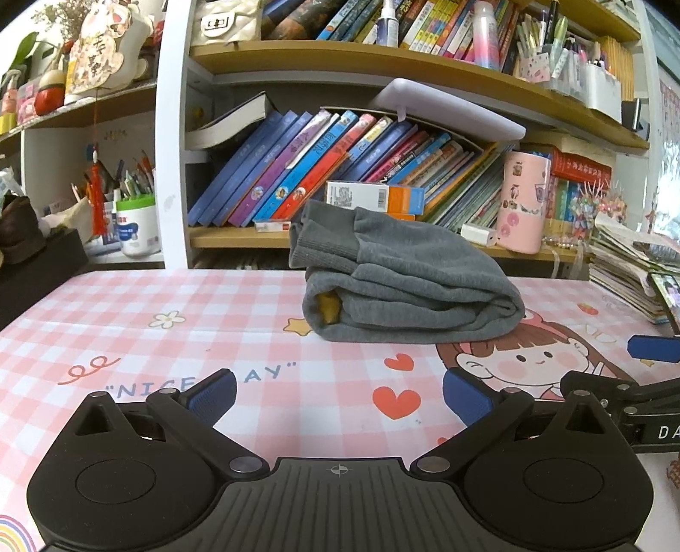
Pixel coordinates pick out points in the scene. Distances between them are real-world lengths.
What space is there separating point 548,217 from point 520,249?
0.667 ft

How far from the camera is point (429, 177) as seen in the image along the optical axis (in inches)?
19.13

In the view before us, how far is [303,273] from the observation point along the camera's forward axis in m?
0.422

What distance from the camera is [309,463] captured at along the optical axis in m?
0.060

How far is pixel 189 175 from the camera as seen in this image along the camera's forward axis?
43.8 centimetres

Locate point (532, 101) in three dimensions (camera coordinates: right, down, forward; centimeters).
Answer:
(33.9, -31.4, 42.9)

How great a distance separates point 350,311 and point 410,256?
8.3 cm

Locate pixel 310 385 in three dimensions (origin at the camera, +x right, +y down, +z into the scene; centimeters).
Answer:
(-2.1, 7.7, 21.6)

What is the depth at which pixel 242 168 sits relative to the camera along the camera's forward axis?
1.523 feet

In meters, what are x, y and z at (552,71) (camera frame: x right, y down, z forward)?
(0.343, -0.341, 0.354)

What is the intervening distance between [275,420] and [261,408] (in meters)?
0.015

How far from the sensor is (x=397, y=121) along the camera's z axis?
0.454m

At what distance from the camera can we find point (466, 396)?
109mm

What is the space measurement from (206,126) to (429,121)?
0.336m

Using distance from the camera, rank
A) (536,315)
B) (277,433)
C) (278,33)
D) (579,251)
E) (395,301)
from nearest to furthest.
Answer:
1. (277,433)
2. (395,301)
3. (536,315)
4. (278,33)
5. (579,251)

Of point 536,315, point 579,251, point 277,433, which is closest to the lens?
point 277,433

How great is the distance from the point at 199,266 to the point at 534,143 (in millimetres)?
692

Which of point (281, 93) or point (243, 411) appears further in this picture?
point (281, 93)

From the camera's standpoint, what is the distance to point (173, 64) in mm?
317

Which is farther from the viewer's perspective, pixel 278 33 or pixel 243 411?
pixel 278 33

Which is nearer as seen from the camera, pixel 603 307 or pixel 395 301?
pixel 395 301

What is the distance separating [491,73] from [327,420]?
496 mm

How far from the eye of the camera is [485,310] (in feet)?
0.914
